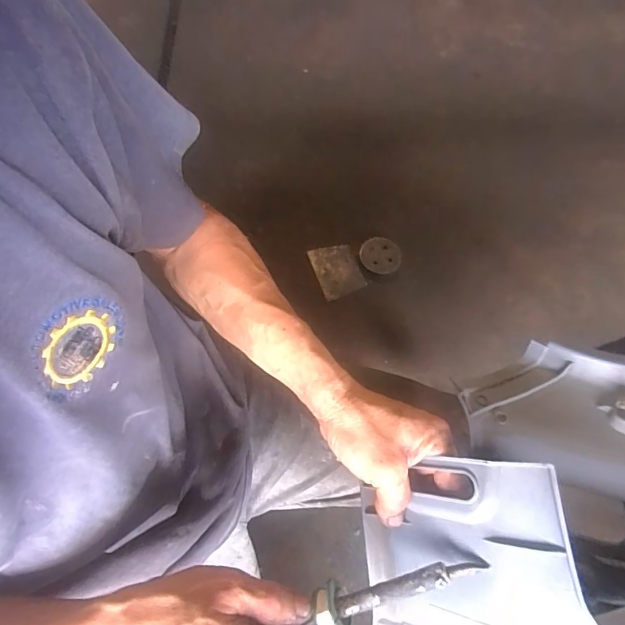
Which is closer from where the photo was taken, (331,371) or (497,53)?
(331,371)

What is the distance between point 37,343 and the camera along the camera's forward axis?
0.710 ft

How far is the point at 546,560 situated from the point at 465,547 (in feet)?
0.155

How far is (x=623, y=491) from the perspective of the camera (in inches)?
12.05

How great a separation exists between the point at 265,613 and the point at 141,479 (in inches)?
5.58

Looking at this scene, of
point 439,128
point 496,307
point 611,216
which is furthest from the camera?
point 439,128

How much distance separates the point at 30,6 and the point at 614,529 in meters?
0.450

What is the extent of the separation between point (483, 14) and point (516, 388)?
130.5 cm

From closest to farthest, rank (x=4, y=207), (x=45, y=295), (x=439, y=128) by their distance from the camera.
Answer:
(x=4, y=207)
(x=45, y=295)
(x=439, y=128)

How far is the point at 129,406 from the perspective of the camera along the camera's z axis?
31.6cm

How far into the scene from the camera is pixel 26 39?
0.176m

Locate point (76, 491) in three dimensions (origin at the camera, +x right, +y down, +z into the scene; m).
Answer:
(-0.160, 0.121, 0.295)

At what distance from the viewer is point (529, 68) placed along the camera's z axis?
1.099 meters

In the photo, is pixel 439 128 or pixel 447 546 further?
pixel 439 128

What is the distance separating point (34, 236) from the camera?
19.6 cm

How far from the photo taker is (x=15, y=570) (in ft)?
1.042

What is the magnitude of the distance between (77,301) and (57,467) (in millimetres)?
122

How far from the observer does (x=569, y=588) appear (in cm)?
24.9

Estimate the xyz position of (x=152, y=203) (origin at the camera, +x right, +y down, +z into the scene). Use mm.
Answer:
(-110, -75, 300)

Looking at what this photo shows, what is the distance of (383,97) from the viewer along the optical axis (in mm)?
1046

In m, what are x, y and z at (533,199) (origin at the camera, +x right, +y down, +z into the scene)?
(0.473, -0.243, 0.933)

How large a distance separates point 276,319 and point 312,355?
44mm

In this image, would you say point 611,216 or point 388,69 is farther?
point 388,69
